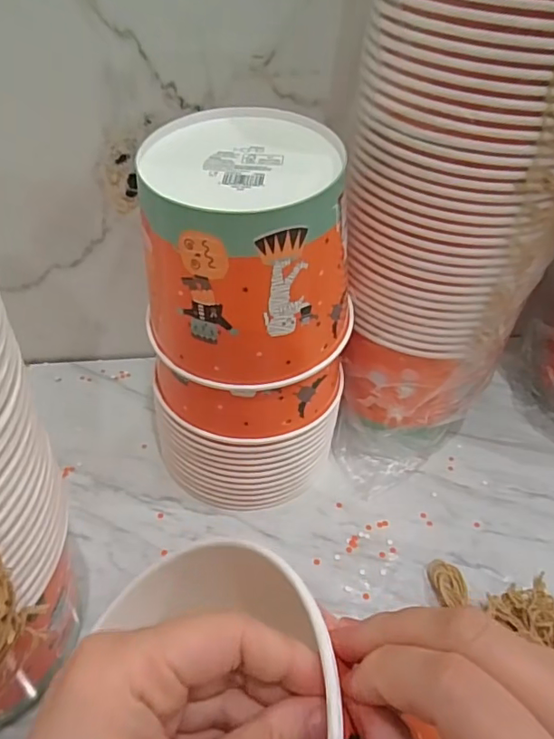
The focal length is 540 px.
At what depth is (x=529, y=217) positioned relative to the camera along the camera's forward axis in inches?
14.29

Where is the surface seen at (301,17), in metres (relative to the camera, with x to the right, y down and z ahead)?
(0.019, -0.270, 0.418)

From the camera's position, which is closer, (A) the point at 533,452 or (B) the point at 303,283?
(B) the point at 303,283

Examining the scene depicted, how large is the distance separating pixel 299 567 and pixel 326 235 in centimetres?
27.0

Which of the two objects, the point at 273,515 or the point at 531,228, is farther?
the point at 273,515

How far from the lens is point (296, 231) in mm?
317

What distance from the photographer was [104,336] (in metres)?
0.595

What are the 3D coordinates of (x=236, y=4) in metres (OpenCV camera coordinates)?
(-0.030, -0.275, 0.409)

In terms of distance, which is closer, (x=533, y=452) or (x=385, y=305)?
(x=385, y=305)

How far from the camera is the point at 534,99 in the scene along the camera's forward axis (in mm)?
314

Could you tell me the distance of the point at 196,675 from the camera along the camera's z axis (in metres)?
0.170

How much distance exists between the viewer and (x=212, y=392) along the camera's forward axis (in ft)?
1.310

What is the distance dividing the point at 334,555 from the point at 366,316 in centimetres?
20.1

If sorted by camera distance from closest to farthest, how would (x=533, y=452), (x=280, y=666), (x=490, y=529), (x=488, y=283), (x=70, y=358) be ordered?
1. (x=280, y=666)
2. (x=488, y=283)
3. (x=490, y=529)
4. (x=533, y=452)
5. (x=70, y=358)

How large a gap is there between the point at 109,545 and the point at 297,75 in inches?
16.38

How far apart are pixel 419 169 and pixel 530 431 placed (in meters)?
0.331

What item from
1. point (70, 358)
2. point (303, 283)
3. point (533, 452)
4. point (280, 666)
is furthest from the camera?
point (70, 358)

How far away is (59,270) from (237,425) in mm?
257

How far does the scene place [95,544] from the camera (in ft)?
1.472

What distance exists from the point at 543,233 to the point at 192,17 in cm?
30.5

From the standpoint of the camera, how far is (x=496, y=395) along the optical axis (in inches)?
23.94

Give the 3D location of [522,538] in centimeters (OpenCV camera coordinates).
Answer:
(21.6, 14.8, 47.7)

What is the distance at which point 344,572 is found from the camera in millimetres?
443
